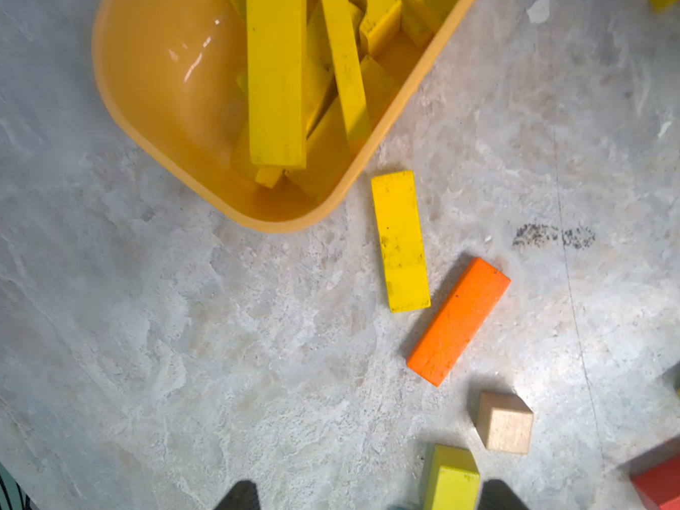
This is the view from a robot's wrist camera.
Confirm or deny: the orange bar is wider than 4 cm. No.
What's the end-to-end length of the orange bar? About 8.8 cm.
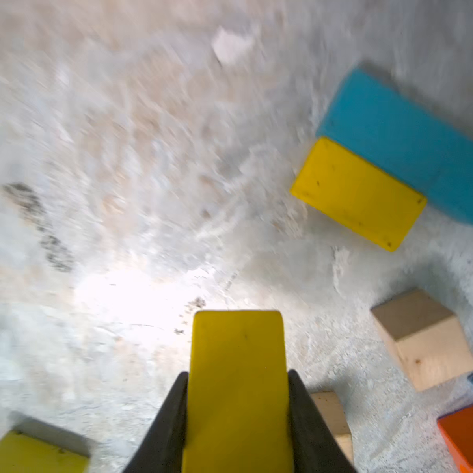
What's the end-to-end length of the short yellow block seen at (x=340, y=183)? About 6.0 cm.
